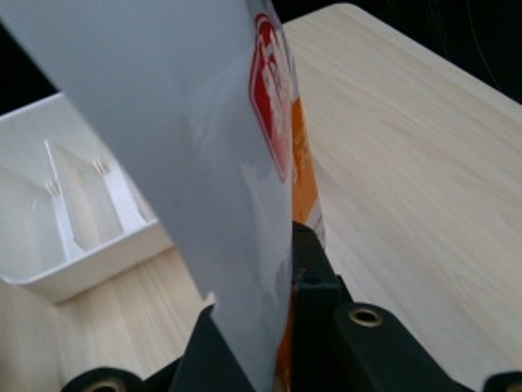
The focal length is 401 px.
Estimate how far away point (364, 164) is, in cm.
36.6
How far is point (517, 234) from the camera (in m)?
0.301
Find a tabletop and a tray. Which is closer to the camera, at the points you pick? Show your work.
Tabletop: at (441, 184), depth ≈ 33.9 cm
Tray: at (30, 212), depth ≈ 37.8 cm
Comparison: 33.9 < 37.8
Answer: tabletop
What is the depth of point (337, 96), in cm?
42.9
